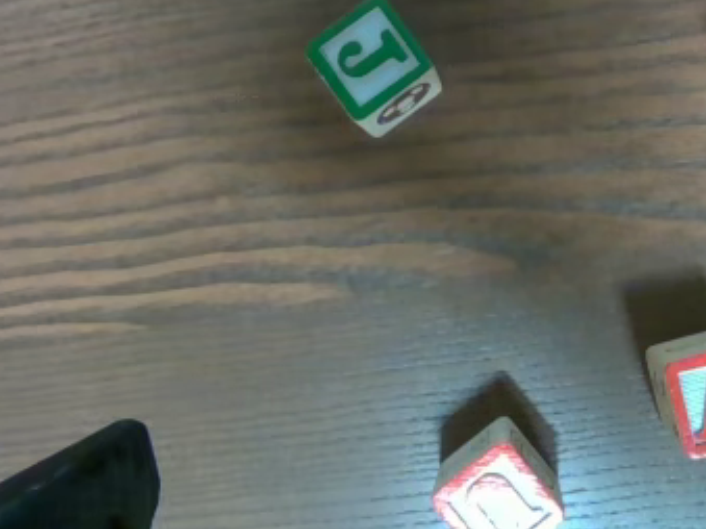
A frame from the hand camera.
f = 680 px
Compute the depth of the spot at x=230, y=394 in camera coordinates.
25.4 cm

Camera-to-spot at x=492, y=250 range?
23.1 cm

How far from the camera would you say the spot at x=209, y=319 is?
25.5 cm

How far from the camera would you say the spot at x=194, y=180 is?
25.5 cm

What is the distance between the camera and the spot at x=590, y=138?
22.2 cm

